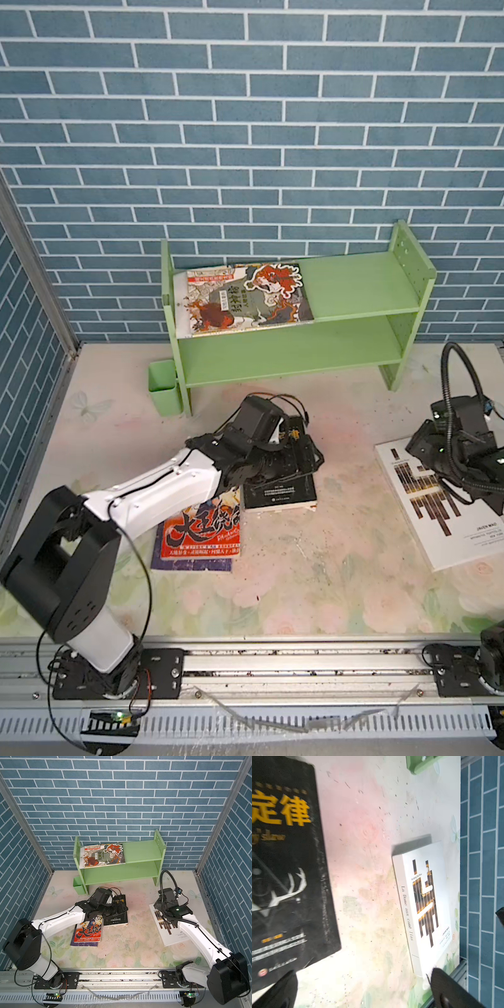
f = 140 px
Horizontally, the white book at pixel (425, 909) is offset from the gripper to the right.
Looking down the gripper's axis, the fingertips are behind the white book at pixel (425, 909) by 9in.
